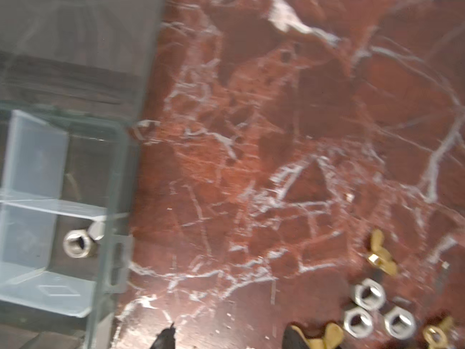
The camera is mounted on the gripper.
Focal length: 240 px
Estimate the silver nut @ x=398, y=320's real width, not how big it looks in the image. 2.9cm
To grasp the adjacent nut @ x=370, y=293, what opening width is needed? 2.8cm
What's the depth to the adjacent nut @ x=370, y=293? 22.0cm
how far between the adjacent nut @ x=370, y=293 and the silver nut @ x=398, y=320 3.1cm
